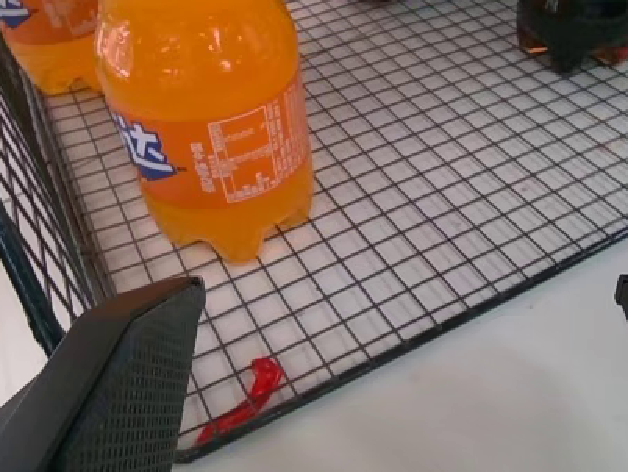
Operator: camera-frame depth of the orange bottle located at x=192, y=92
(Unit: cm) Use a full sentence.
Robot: From the lens, the orange bottle located at x=192, y=92 is about 18.0cm away.
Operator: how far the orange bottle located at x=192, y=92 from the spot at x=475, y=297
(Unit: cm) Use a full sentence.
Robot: The real-world distance between the orange bottle located at x=192, y=92 and the spot at x=475, y=297 is approximately 11.3cm.
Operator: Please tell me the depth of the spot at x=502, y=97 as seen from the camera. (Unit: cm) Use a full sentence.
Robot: In camera coordinates, the spot at x=502, y=97 has a depth of 28.6cm.
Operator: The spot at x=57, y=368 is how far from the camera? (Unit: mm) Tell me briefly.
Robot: The spot at x=57, y=368 appears at a camera distance of 71mm.
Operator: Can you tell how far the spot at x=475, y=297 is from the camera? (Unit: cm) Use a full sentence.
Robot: The spot at x=475, y=297 has a depth from the camera of 20.8cm.
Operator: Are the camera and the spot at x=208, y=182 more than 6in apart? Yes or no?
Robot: Yes
